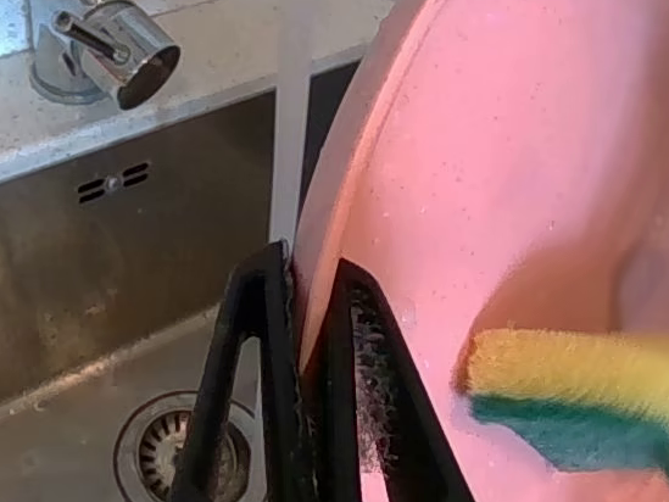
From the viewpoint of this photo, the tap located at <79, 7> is 0.40 m away.
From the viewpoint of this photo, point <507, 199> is 0.19 m away.
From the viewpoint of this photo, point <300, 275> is 0.12 m away.
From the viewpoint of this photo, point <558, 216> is 0.20 m away.
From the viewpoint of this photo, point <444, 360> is 0.19 m away.
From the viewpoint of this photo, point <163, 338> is 0.60 m away.
